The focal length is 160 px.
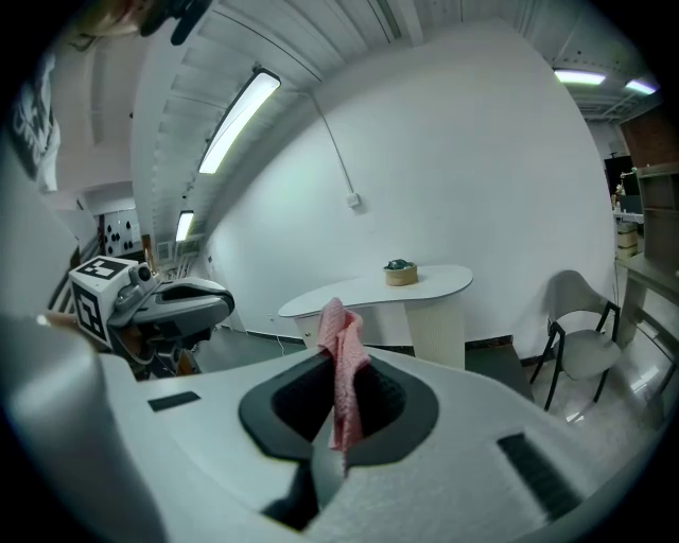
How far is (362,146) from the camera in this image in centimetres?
104.0

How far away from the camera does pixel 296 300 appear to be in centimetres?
120.9

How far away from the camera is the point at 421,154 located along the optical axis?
2.838 feet

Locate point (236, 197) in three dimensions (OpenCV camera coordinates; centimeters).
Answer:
(-154.9, -101.6, 200.6)

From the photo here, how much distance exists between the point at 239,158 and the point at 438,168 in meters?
2.36

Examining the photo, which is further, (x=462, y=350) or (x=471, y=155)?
(x=471, y=155)

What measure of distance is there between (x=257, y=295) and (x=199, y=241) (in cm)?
289.8

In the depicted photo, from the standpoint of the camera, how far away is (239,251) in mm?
2257

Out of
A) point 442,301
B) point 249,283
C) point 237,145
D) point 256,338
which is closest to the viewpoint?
point 442,301

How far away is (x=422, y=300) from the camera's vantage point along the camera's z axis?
57.2 centimetres

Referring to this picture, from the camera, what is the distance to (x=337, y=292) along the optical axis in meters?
1.08

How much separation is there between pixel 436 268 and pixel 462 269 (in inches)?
6.69

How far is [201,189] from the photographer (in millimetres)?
1902

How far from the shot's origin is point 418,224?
3.281ft

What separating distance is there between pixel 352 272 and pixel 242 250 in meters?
1.83

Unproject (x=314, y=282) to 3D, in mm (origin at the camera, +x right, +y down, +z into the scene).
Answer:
(-265, 163, 1584)

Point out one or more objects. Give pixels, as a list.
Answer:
- cloth [343,365]

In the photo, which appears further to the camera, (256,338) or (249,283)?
(256,338)
